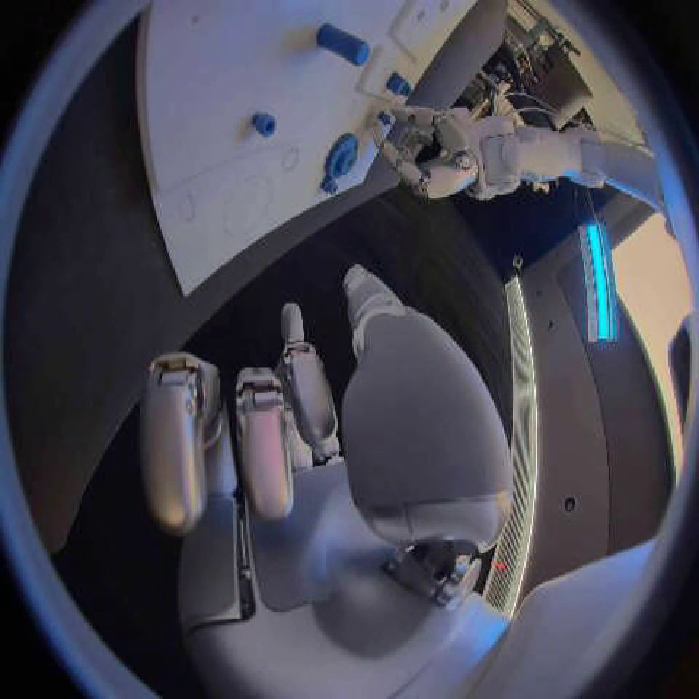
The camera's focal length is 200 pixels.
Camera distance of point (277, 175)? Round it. 17 centimeters
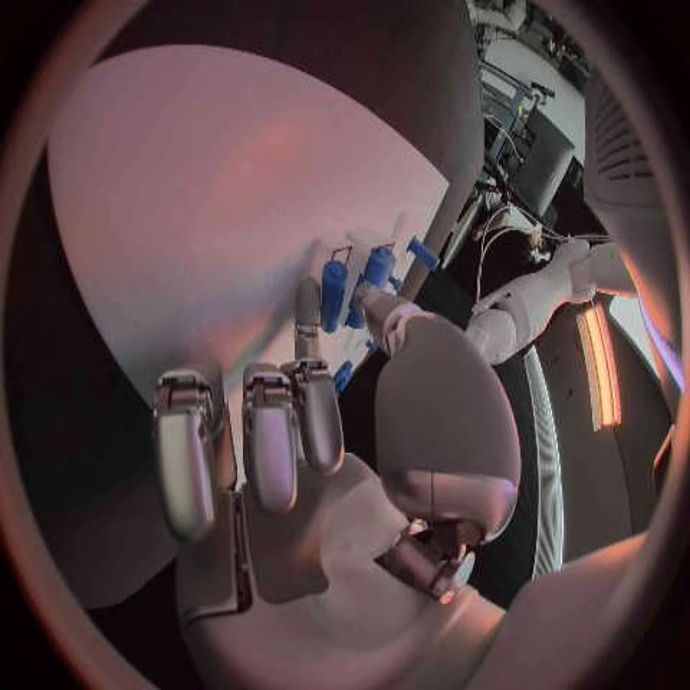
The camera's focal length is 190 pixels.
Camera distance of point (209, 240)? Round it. 6 centimeters
